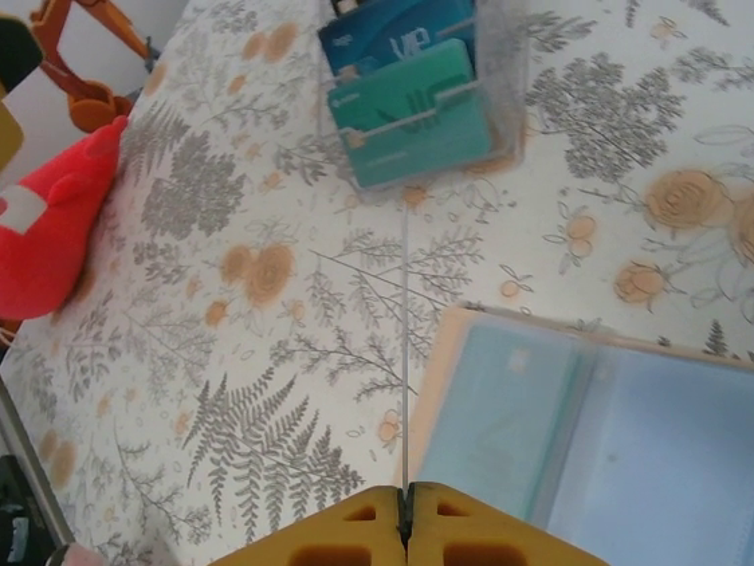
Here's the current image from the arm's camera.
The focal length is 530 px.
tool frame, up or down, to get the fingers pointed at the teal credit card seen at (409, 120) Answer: Up.
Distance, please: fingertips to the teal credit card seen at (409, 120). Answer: About 22.2 cm.
